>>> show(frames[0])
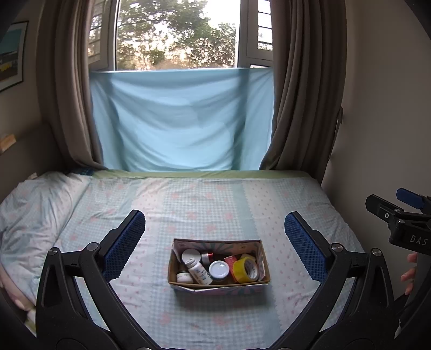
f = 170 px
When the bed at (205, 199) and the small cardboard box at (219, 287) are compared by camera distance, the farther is the bed.
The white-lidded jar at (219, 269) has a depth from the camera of fifty centimetres.
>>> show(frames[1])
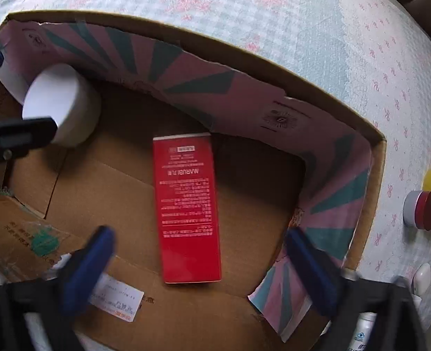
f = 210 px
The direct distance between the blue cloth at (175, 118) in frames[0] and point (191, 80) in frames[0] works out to twenty-seven centimetres.
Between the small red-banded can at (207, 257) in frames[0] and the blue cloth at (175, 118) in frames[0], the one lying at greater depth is the blue cloth.
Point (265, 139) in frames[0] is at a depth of one hundred thirteen centimetres.
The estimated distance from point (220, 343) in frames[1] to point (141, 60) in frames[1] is eighteen centimetres.
